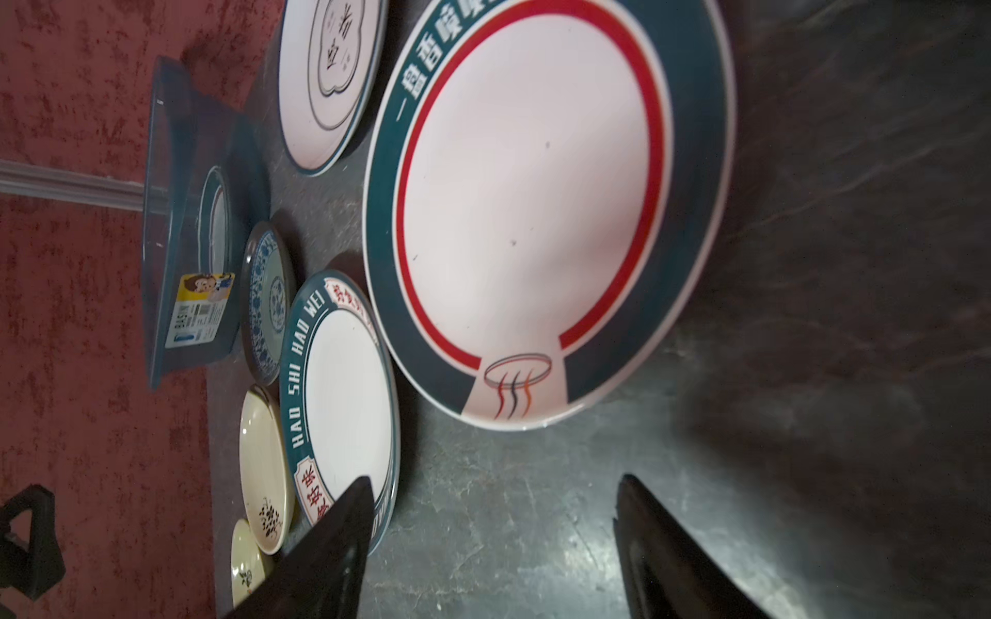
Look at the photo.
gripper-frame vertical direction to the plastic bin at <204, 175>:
Up.
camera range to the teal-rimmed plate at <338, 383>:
260 millimeters.
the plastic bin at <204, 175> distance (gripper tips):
388 millimeters.
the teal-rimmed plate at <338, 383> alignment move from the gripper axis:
Left by 110 millimeters; down by 81 millimeters.
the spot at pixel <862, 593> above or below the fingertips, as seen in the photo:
Below.
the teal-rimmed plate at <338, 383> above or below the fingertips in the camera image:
Above.
